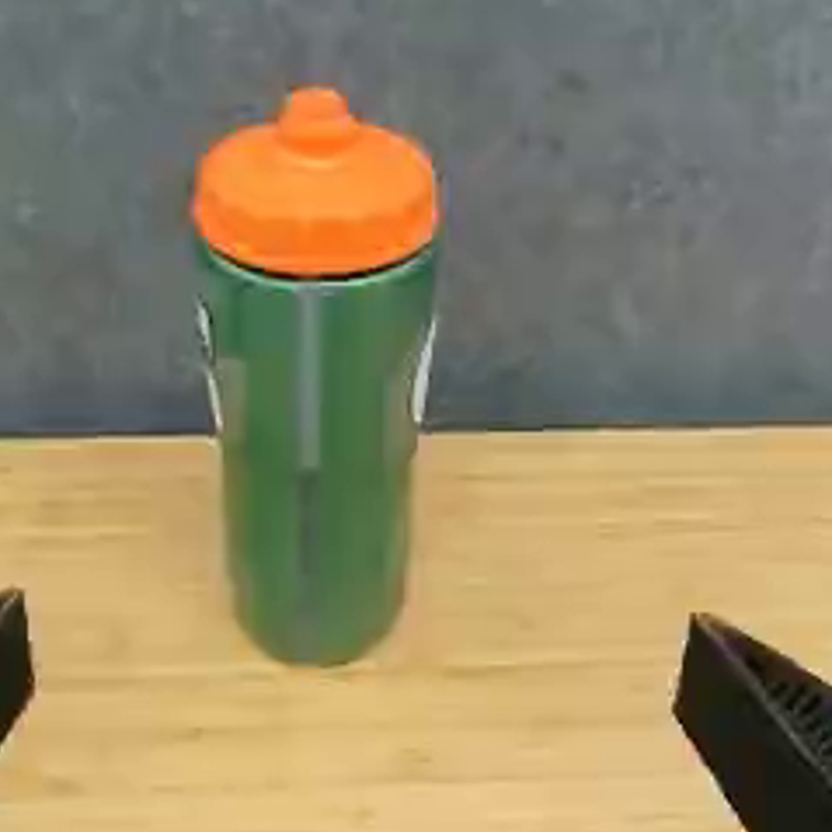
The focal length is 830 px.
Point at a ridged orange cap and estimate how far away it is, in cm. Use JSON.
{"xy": [315, 193], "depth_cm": 21.6}
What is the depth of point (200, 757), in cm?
31.1
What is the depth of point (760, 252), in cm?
42.4
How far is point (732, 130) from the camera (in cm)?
38.2
